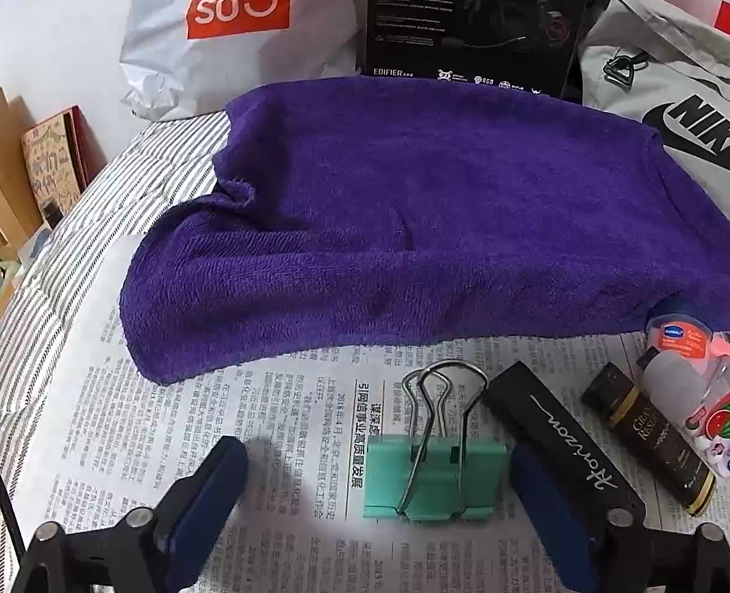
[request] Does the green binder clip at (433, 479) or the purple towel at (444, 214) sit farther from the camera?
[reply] The purple towel
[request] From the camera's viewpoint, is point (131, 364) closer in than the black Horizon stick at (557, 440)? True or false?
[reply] False
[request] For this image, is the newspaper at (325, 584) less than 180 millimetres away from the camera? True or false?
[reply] True
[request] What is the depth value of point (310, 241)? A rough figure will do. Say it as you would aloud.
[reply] One hundred forty-five millimetres
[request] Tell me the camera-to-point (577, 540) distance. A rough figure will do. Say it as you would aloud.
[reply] Fifty-five millimetres
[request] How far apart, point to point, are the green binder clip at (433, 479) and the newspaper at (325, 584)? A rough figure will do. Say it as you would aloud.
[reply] Forty-seven millimetres
